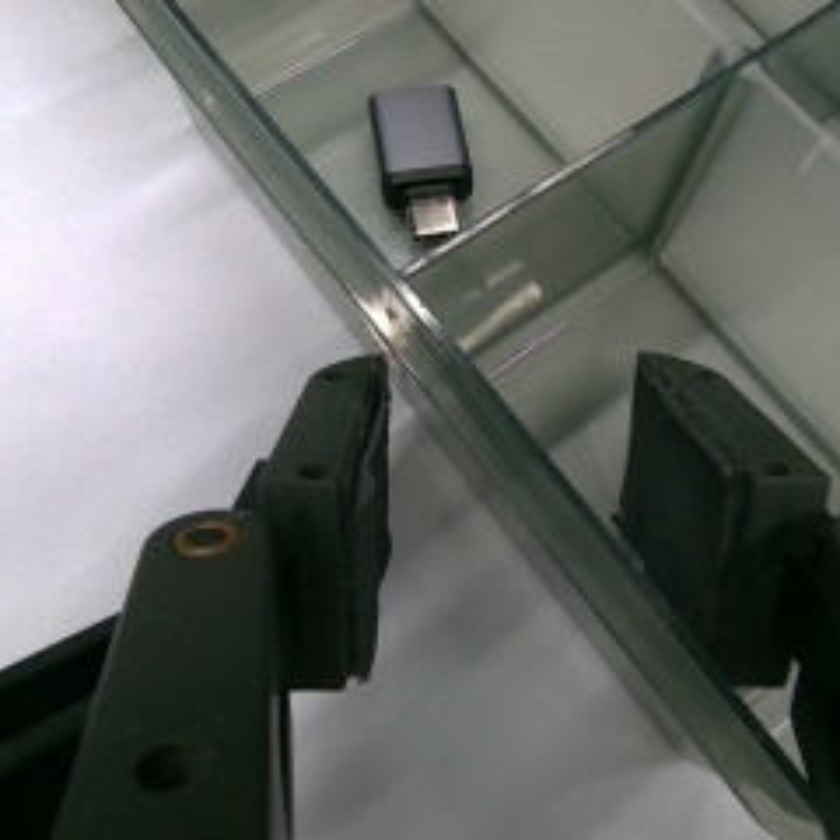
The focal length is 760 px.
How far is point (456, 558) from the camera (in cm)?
10.7
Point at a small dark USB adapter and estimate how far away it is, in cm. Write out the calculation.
Pixel: (414, 113)
Edges: (382, 169), (465, 156)
Apparent size = sqrt((465 - 382)**2 + (169 - 156)**2) = 84 px
Actual size ~ 1.3 cm
Depth = focal length * actual size / apparent size = 760 * 1.3 / 84 = 11.8 cm
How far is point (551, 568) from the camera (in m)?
0.102
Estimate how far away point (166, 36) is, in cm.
8.6
